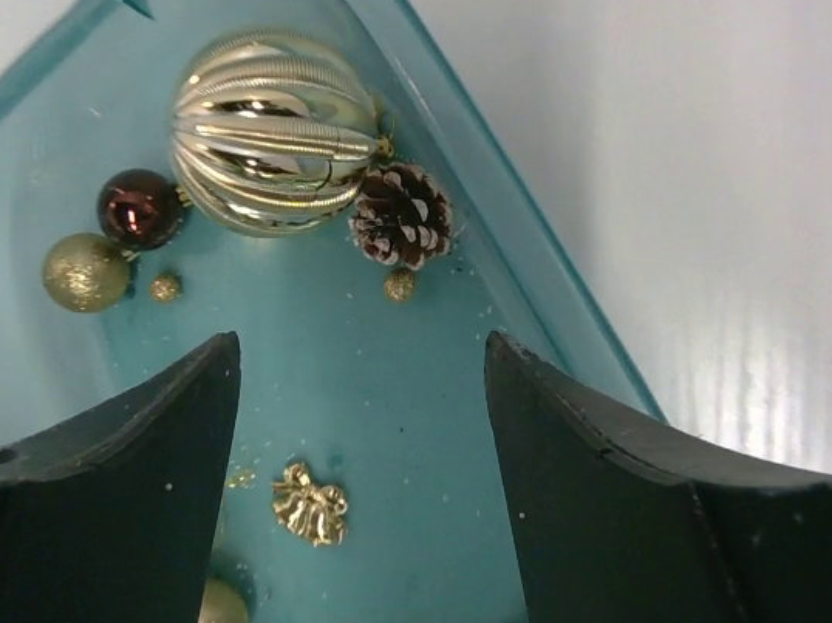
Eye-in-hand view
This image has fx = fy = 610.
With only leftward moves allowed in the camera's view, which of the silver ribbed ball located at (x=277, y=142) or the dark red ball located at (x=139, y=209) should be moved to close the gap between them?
The silver ribbed ball.

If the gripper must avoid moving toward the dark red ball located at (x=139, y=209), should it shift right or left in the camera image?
Right.

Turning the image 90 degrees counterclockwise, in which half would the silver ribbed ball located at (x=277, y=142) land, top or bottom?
Bottom.

